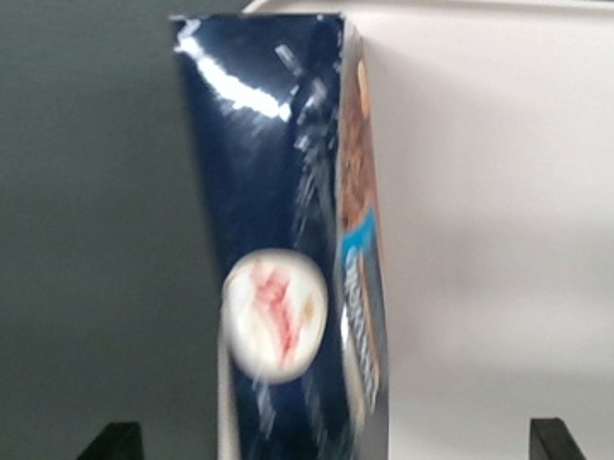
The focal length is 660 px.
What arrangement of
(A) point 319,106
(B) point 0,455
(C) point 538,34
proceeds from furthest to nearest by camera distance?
(B) point 0,455 → (C) point 538,34 → (A) point 319,106

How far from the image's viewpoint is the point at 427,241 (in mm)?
291

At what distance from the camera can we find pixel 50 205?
31.0 cm

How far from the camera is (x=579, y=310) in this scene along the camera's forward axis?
29.3 cm

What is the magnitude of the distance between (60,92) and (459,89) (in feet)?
0.561

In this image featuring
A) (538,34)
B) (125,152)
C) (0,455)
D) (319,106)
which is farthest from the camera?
(0,455)

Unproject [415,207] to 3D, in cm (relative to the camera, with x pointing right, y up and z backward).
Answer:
(4.8, 1.0, -28.7)

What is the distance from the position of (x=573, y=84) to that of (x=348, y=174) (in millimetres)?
124

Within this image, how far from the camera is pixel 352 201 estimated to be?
203 mm

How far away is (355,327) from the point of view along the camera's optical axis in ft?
0.656

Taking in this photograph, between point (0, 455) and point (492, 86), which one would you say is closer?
point (492, 86)

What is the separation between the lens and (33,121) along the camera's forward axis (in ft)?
0.989

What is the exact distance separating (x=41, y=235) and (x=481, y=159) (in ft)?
0.660

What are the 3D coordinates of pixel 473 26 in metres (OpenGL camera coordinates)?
(0.067, 0.083, -0.259)

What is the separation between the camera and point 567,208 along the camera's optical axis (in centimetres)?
28.0

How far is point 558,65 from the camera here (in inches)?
10.25

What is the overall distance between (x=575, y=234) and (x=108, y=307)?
216 millimetres

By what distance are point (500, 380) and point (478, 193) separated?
9.2 cm

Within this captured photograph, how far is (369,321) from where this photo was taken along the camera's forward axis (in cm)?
22.9

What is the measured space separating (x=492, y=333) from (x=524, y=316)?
0.017m

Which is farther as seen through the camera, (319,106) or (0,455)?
(0,455)

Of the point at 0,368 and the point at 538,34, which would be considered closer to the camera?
the point at 538,34

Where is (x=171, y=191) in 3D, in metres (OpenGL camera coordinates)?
(-0.059, 0.017, -0.299)
